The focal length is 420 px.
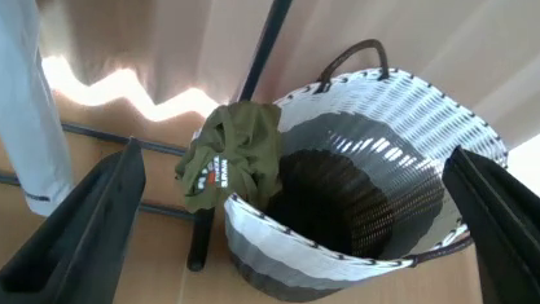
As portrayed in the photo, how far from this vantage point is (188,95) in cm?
99.4

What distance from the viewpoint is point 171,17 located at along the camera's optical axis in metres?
0.782

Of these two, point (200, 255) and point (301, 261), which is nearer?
point (301, 261)

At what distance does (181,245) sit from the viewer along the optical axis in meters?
0.916

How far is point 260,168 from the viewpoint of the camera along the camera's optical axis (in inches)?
23.46

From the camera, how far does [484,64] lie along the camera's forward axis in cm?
89.8

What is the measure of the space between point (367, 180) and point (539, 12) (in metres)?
0.461

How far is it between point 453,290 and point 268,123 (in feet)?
2.523

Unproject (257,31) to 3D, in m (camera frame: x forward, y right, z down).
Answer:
(0.804, -0.025, -0.224)

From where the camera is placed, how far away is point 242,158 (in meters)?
0.575

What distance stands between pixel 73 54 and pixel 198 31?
32.6cm

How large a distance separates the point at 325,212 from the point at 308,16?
0.486 metres

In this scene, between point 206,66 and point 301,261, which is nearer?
point 301,261

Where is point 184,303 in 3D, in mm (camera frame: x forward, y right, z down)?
(871, -182, 324)

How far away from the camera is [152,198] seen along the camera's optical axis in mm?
946

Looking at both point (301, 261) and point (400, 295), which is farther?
point (400, 295)

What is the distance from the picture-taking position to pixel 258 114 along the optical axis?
56.8cm

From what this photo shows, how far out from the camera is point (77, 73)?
3.235ft

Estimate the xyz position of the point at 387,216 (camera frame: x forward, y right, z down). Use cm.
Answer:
(95.8, 27.1, 15.1)

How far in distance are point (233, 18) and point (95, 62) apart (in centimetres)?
38.2

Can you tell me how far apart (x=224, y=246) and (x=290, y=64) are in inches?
16.77
